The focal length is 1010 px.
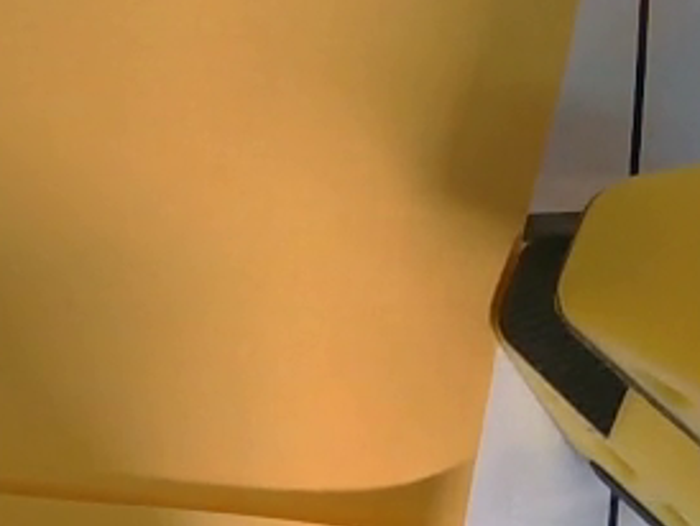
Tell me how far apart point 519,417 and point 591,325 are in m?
0.053

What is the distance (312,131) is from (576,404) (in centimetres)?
5.7

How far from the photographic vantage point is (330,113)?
0.360 feet

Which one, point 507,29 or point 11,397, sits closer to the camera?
point 11,397

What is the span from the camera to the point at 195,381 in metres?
0.094

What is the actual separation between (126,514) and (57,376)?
15 millimetres

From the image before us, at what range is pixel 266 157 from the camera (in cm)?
10.1

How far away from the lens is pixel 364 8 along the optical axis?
4.45 inches

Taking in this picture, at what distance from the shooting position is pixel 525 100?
0.145 m

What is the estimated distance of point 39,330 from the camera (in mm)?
80

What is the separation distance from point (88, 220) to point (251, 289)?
2.2 centimetres

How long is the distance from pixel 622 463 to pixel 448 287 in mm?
38

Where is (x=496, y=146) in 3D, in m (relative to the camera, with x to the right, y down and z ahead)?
(0.019, -0.015, 0.139)

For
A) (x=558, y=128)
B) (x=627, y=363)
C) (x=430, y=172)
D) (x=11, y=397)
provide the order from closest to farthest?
1. (x=11, y=397)
2. (x=627, y=363)
3. (x=430, y=172)
4. (x=558, y=128)

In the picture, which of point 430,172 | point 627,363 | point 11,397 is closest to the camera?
point 11,397

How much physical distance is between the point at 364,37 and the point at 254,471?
4.9cm

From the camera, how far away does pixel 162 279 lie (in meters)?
0.090

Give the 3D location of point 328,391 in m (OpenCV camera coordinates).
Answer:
(-0.003, 0.014, 0.112)

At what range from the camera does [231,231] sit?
0.320 feet

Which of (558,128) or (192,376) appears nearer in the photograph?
(192,376)

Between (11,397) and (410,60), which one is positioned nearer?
(11,397)

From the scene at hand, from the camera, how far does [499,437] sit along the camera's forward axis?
5.79 inches

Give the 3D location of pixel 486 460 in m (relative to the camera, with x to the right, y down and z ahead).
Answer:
(0.019, 0.028, 0.145)
